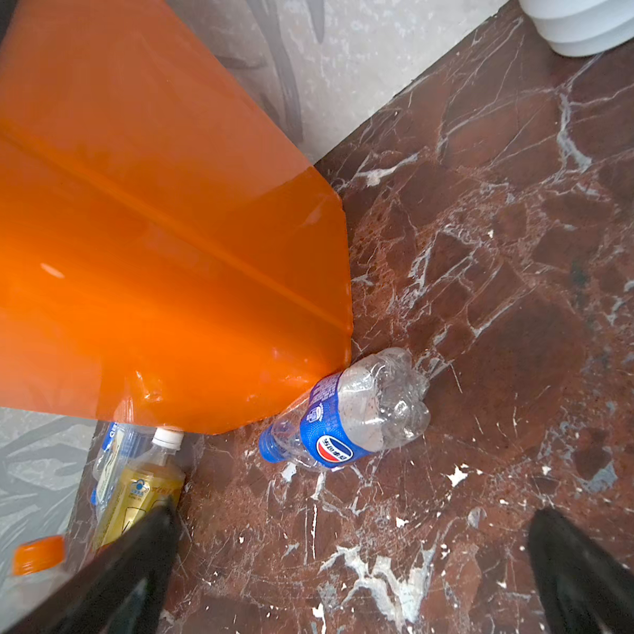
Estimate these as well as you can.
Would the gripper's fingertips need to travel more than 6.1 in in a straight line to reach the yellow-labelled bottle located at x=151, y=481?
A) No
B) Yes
B
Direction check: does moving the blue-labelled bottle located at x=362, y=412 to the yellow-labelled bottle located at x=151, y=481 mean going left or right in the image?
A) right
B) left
B
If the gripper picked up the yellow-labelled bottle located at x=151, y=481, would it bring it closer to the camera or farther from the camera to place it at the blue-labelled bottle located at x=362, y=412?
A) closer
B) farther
A
